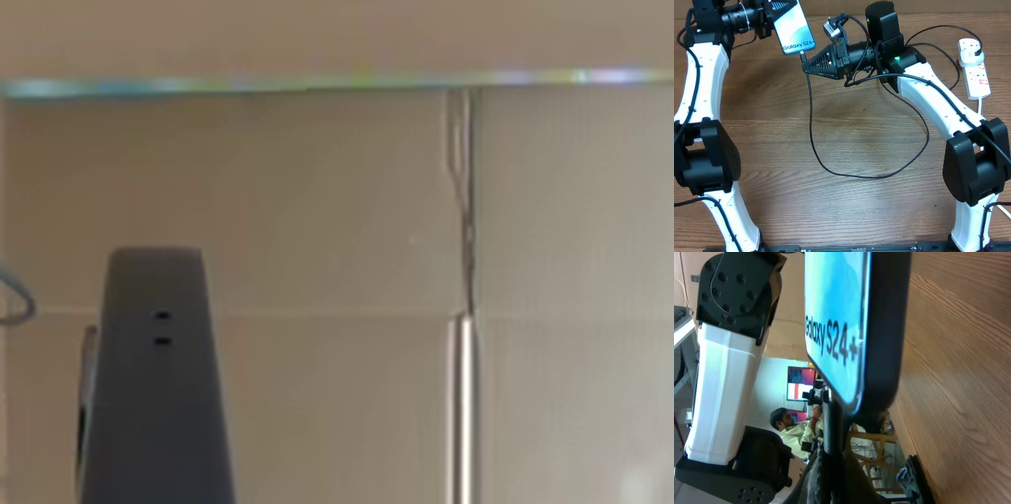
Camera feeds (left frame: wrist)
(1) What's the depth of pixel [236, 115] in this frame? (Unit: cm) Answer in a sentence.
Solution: Pixel [236, 115] lies at roughly 102.2 centimetres from the camera.
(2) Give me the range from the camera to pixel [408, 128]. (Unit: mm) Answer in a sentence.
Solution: Pixel [408, 128] has a depth from the camera of 1020 millimetres.
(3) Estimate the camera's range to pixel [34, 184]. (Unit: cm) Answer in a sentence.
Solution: Measured from the camera, pixel [34, 184] is 102.5 centimetres away.
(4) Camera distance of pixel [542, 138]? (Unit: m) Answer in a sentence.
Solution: In camera coordinates, pixel [542, 138] has a depth of 1.017 metres.
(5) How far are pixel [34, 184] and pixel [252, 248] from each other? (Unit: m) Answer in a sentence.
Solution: From pixel [34, 184] to pixel [252, 248] it is 0.227 metres.
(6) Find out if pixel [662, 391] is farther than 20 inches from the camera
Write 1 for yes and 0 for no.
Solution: 1
